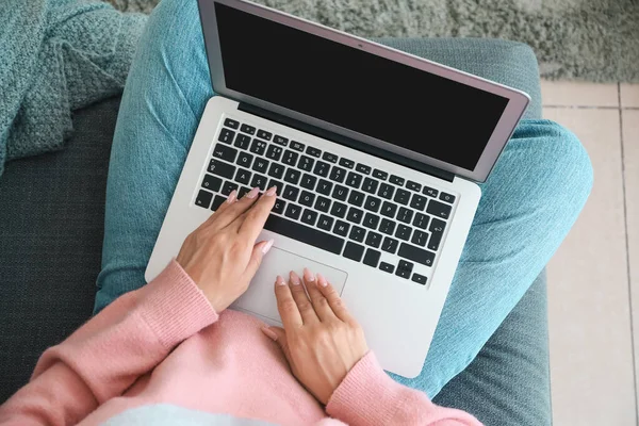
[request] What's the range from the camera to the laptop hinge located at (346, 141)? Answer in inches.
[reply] 40.9 inches or so.
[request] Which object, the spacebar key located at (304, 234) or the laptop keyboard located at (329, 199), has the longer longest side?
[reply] bigger is the laptop keyboard
